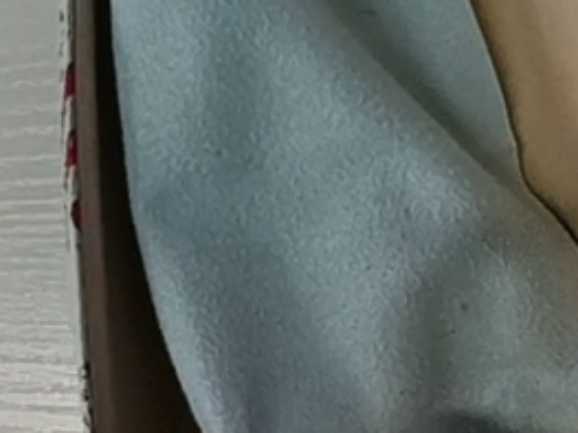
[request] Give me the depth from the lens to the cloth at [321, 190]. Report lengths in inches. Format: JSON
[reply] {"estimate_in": 3.9}
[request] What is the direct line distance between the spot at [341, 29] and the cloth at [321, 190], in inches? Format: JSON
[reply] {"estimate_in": 0.9}
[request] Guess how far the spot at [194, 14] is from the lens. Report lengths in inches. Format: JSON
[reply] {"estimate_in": 3.9}
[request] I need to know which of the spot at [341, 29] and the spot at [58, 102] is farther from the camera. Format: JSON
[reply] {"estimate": "spot at [58, 102]"}
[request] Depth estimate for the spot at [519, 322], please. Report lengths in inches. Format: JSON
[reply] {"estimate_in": 3.9}
